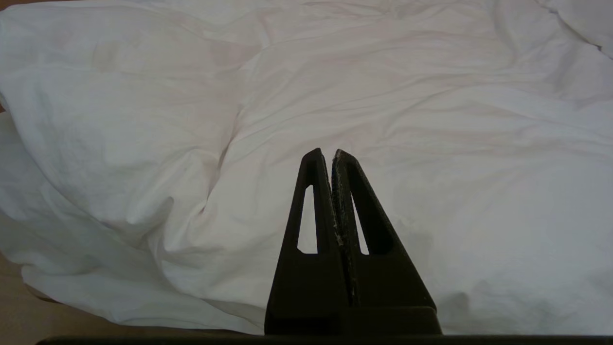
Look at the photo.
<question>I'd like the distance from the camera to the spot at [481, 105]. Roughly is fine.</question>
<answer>The spot at [481, 105] sits about 49cm away.</answer>
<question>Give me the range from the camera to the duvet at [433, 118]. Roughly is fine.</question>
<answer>It's roughly 47cm from the lens.</answer>
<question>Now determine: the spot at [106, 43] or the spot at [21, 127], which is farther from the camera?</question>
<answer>Looks like the spot at [106, 43].</answer>
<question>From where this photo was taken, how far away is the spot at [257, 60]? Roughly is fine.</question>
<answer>Its depth is about 60cm.</answer>
